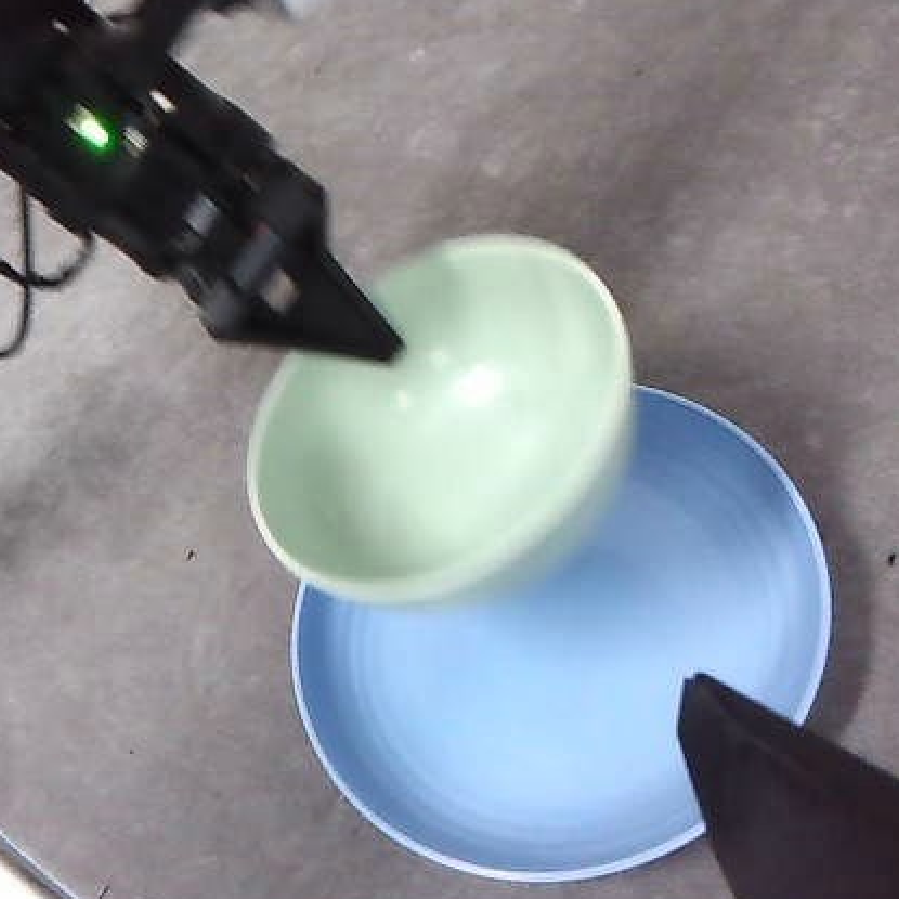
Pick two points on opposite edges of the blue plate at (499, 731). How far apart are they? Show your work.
Real size ~ 18.6 cm
Edge pixels: (351, 799), (814, 525)
Size in the image = sqrt((814 - 351)**2 + (799 - 525)**2) = 538 px
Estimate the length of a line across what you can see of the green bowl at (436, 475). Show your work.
Real size ~ 13.9 cm
Edge pixels: (293, 572), (609, 294)
Size in the image = sqrt((609 - 293)**2 + (572 - 294)**2) = 421 px
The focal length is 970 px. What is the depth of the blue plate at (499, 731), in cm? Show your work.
Depth = focal length * real size / size in the image = 970 * 18.6 / 538 = 33.5 cm
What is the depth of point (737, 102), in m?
0.479
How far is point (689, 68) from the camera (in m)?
0.505
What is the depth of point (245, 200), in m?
0.327
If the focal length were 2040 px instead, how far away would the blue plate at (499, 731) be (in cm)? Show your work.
Depth = focal length * real size / size in the image = 2040 * 18.6 / 538 = 70.5 cm
